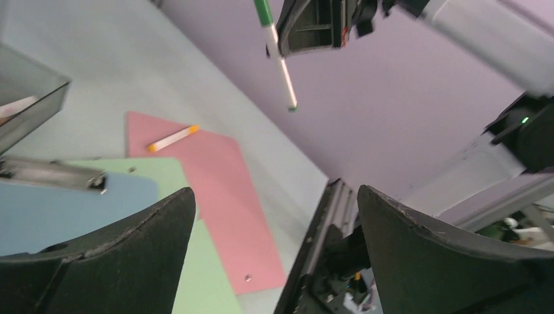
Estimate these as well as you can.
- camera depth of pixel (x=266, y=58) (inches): 29.6
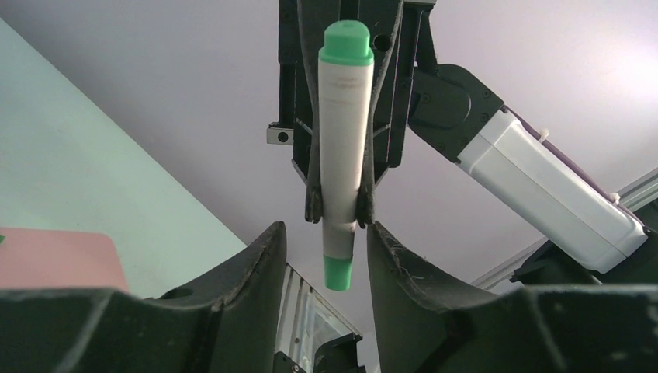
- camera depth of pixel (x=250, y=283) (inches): 3.2
